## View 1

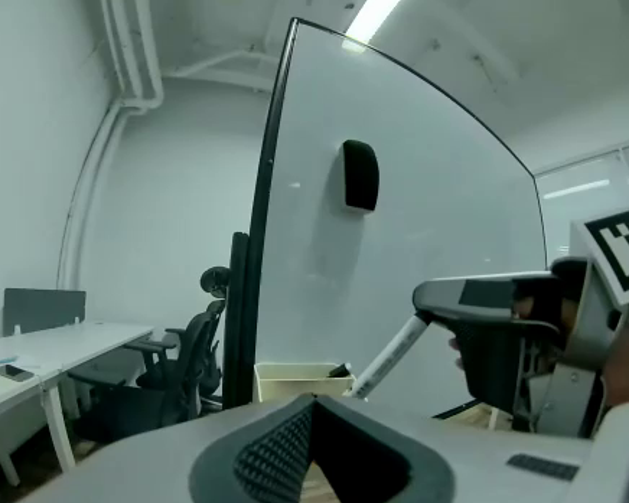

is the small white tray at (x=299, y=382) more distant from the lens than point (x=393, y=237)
No.
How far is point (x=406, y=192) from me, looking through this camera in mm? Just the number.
394
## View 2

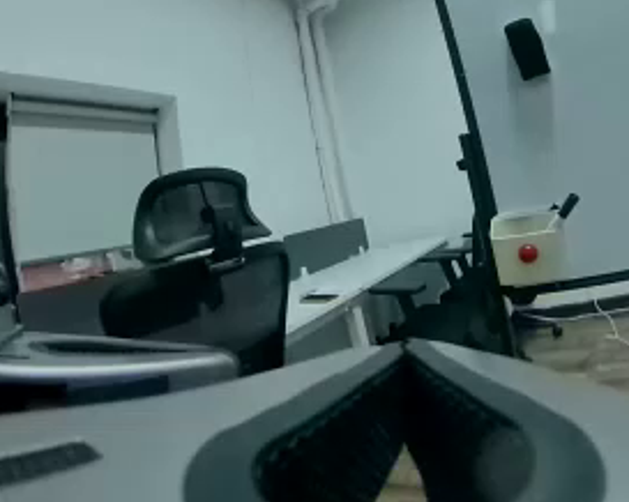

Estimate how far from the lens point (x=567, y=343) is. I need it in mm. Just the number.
1766
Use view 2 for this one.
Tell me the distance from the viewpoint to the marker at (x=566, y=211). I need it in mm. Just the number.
417
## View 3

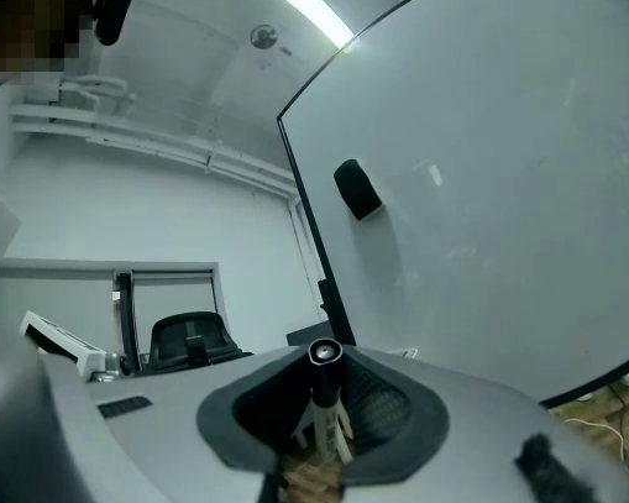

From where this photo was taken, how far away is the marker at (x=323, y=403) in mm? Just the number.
95
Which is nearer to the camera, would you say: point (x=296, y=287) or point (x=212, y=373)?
point (x=212, y=373)
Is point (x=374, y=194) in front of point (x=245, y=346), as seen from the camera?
Yes.
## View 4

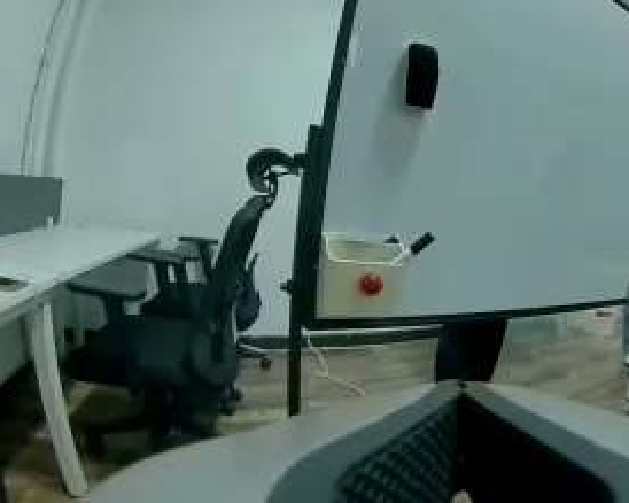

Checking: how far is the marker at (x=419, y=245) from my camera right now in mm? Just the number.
484
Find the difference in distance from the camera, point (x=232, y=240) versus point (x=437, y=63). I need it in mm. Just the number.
740
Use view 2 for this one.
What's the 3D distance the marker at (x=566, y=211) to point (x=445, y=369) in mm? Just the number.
461
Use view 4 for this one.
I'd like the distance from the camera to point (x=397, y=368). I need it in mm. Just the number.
2251
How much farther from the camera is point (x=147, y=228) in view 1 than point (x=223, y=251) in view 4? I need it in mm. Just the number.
415
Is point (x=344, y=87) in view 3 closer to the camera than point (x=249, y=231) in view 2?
Yes.
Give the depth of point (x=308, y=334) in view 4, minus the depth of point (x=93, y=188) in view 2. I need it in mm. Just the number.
1022
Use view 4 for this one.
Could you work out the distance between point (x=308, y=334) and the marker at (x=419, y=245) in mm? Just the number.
2138
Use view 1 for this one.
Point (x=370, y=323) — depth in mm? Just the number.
318
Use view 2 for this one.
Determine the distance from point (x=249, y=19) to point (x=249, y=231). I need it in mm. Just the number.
1917
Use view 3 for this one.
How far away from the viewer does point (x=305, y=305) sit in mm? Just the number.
2140
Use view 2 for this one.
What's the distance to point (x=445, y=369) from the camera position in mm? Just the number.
98
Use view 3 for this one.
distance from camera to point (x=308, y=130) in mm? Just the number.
449
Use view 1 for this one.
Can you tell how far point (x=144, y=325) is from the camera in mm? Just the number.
1534
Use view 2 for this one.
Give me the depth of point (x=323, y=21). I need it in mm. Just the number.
2558
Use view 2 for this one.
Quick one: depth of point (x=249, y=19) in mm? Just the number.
2052
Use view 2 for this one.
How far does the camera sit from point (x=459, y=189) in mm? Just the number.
2284
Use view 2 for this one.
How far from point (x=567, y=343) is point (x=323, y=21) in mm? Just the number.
3054
